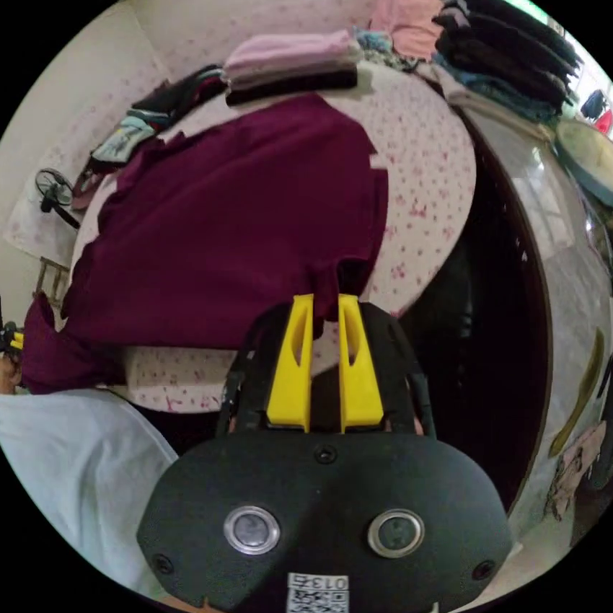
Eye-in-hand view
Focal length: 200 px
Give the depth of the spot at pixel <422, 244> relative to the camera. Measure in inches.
8.2 in
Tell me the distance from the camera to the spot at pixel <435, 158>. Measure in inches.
9.1 in
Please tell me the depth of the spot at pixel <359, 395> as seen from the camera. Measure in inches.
2.6 in
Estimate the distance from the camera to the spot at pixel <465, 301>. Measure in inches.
21.0 in
